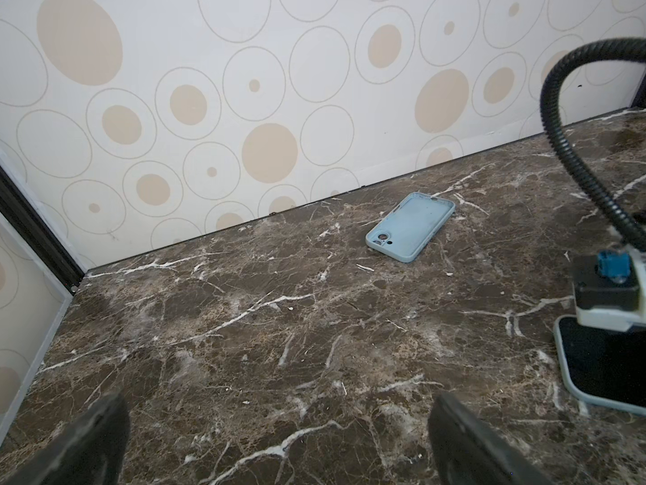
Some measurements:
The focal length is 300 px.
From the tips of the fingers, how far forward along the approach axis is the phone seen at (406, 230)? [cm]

Roughly 35.1 centimetres ahead of the tips.

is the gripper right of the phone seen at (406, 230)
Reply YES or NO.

NO.

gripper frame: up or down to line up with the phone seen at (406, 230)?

It's down in the gripper's frame.

